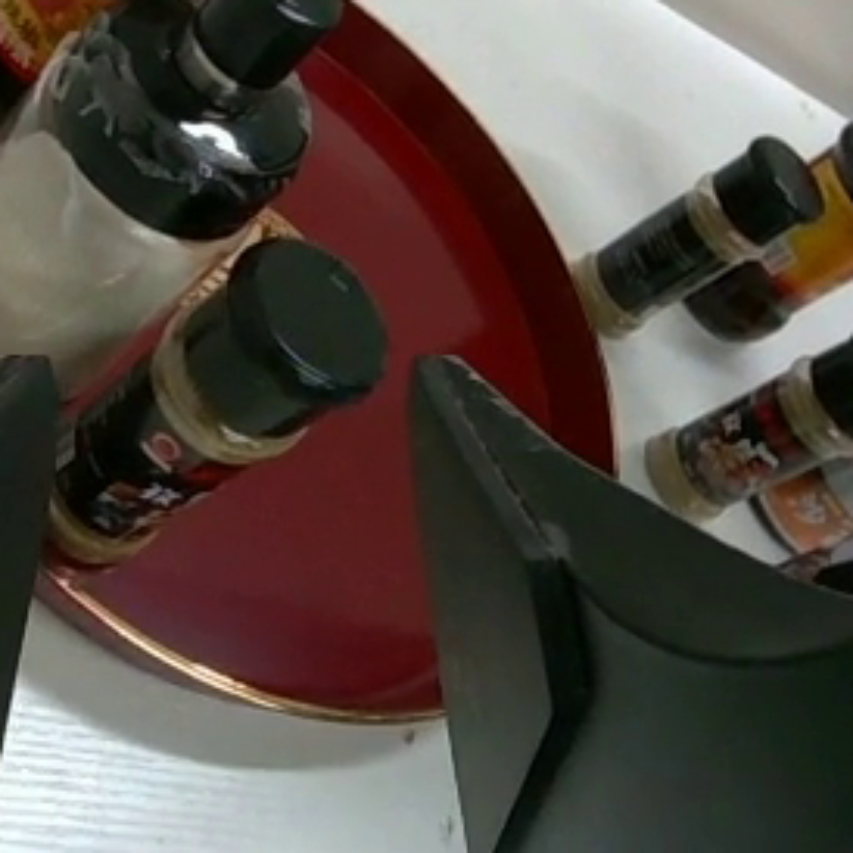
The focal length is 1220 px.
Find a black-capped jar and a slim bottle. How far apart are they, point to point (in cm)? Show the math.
Black-capped jar: at (832, 403), depth ~ 44.4 cm
Slim bottle: at (160, 129), depth ~ 25.6 cm
Difference in the image plane ~ 24.5 cm
Depth difference = 44.4 - 25.6 = 18.8 cm
Distance = sqrt(difference in the image plane**2 + depth difference**2) = sqrt(24.5**2 + 18.8**2) = 30.9 cm
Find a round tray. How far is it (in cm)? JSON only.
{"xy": [278, 596], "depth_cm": 34.9}
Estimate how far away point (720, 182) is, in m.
0.488
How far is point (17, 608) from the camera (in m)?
0.135
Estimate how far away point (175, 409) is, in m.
0.270
